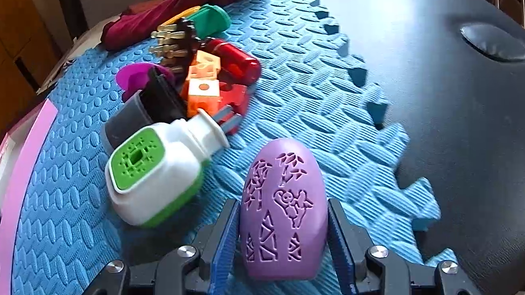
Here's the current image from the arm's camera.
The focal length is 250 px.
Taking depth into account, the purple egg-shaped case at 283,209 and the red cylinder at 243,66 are thirteen centimetres apart.
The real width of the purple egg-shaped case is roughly four centimetres.
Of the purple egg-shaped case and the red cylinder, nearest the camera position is the purple egg-shaped case.
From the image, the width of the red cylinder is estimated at two centimetres.
